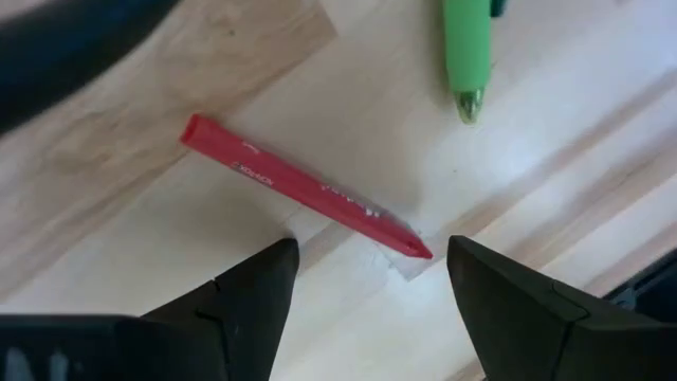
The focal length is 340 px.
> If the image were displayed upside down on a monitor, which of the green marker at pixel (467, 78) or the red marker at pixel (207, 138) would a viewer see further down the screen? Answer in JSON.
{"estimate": "the green marker"}
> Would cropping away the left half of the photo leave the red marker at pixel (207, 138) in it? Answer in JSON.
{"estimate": "no"}
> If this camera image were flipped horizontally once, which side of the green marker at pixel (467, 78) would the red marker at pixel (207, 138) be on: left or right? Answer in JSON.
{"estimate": "right"}
